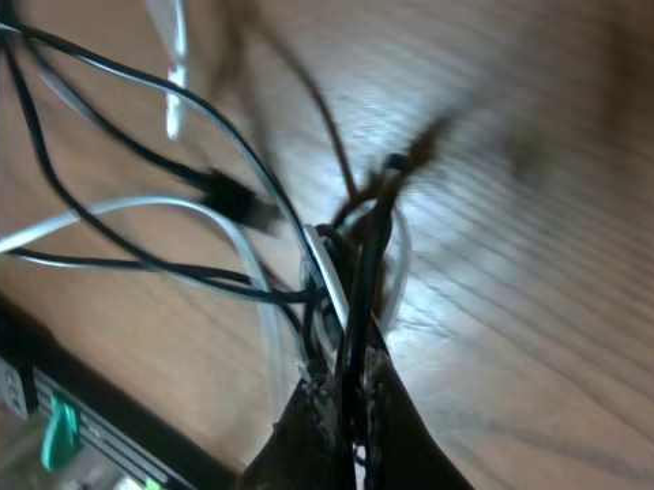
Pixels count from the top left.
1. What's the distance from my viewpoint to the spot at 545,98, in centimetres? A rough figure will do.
12
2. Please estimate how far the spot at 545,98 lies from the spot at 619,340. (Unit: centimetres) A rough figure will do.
8
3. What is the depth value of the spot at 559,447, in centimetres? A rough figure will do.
17
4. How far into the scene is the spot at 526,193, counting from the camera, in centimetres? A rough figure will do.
13
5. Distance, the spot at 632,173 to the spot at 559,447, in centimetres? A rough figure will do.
11
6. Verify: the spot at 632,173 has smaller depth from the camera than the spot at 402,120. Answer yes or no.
yes
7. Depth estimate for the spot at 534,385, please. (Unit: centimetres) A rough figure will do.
16
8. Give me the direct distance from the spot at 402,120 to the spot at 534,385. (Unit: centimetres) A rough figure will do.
11
